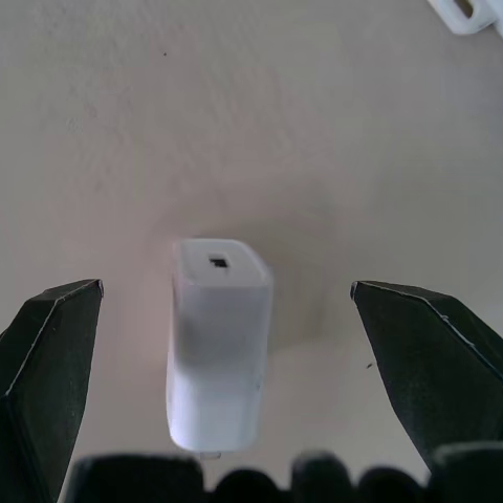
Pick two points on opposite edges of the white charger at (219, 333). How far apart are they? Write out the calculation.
Real span ≈ 5.6 cm
Endpoints: (213, 452), (225, 239)
Apparent span = √((225 − 213)² + (452 − 239)²) = 213 px
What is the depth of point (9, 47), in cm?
10.6
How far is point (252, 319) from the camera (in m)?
0.095
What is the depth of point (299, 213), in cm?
12.9
